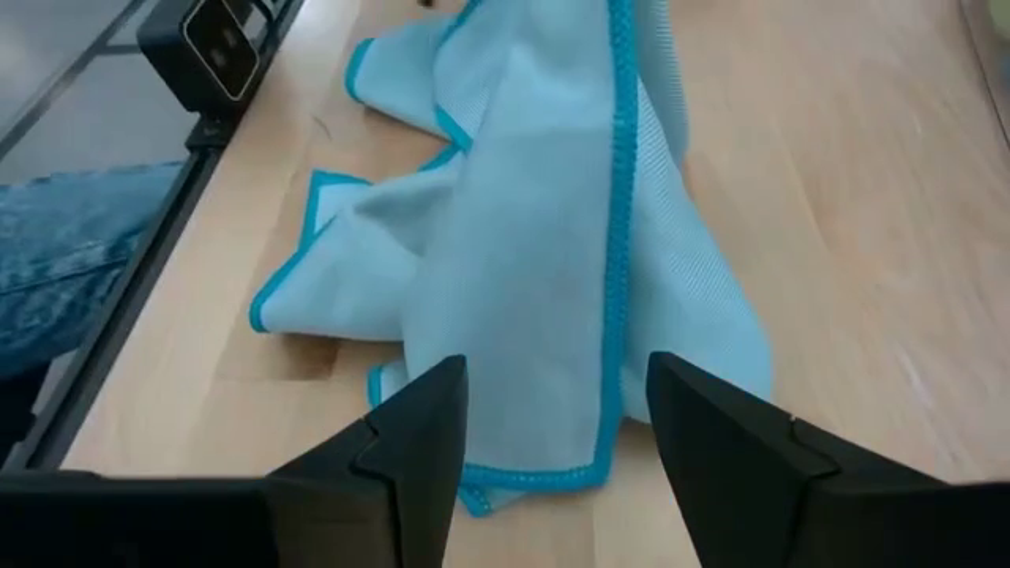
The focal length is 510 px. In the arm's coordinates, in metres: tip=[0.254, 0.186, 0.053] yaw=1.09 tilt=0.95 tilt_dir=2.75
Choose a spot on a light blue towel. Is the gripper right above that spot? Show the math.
Light blue towel: at (527, 259)
Going straight down, the gripper lands at: (563, 439)
Gap right in the picture ≈ -0.006 m
Gap up in the picture ≈ 0.037 m
Picture right, in the arm's axes = (cos(yaw), sin(yaw)) = (cos(1.09), sin(1.09)) = (0.462, 0.887)
Picture up, in the arm's axes = (-sin(yaw), cos(yaw)) = (-0.887, 0.462)
Move = gap right · picture right + gap up · picture up = -0.006 · (0.462, 0.887) + 0.037 · (-0.887, 0.462) = (-0.036, 0.012) m
New position = tip + move = (0.254, 0.186) + (-0.036, 0.012) = (0.218, 0.198) m
Distance to move = √((-0.036)² + 0.012²) = 0.038 m
Lined up (within 0.02 m)? 0.038 ≥ 0.02, so no
